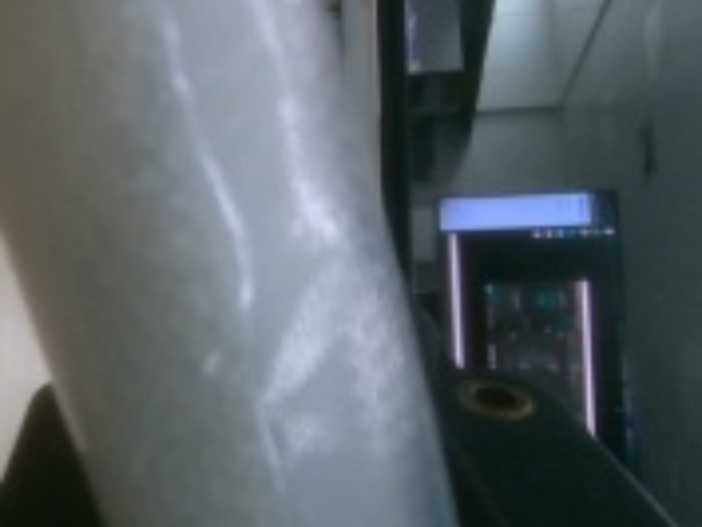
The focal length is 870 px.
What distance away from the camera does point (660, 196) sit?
4.188 meters

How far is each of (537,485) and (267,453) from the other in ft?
0.077

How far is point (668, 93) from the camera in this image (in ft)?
13.626

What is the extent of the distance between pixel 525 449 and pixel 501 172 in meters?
3.971

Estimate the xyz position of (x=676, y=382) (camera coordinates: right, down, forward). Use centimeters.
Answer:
(140.7, 52.0, 428.2)

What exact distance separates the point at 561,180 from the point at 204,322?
410.8cm

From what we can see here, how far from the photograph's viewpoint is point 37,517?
2.55 inches

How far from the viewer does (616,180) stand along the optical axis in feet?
13.747

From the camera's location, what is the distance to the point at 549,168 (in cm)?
405.1

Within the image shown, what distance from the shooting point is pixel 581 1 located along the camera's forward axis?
401.8cm

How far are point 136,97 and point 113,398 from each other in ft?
0.069

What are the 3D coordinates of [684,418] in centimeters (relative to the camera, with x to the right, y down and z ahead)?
(143.1, 67.4, 426.7)

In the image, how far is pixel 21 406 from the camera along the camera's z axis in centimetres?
37.2

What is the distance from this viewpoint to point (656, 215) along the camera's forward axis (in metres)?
4.221

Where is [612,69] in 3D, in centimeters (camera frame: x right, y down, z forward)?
(112.8, -87.1, 409.7)

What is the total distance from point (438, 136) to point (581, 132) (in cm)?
67.9

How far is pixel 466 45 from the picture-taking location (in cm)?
385.9
